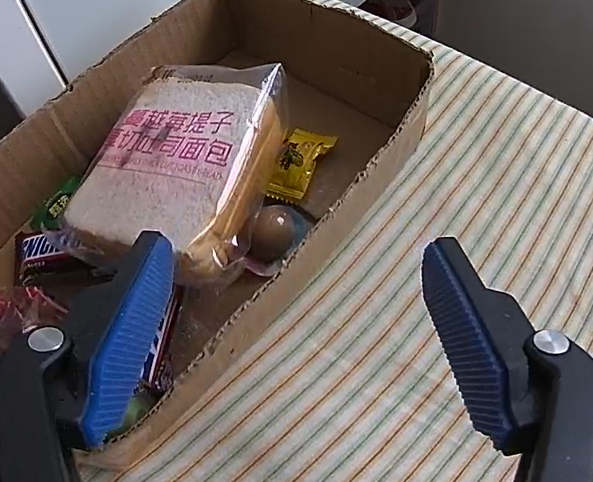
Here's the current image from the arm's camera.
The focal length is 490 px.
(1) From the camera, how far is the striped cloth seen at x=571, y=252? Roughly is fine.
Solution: 9 inches
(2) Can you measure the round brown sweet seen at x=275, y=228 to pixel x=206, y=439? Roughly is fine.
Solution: 4 inches
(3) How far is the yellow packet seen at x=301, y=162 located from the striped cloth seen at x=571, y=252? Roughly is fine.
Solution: 6 inches
